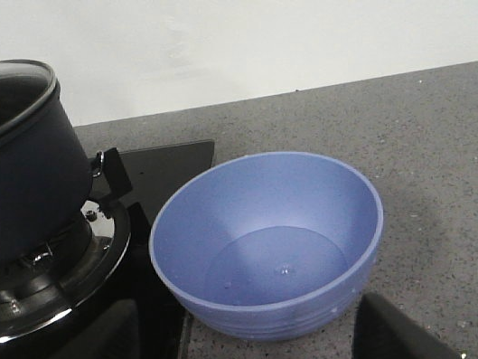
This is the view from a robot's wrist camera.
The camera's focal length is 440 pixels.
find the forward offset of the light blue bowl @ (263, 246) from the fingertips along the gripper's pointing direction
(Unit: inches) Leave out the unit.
8.6
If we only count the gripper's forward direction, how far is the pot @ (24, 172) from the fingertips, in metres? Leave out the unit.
0.176
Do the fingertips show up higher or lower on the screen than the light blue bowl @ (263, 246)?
Lower.
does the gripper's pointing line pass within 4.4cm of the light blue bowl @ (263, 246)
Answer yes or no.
No.
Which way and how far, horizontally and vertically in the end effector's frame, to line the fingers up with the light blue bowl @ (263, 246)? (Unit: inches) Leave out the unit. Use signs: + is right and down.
0.5, 3.2
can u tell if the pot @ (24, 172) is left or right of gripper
left
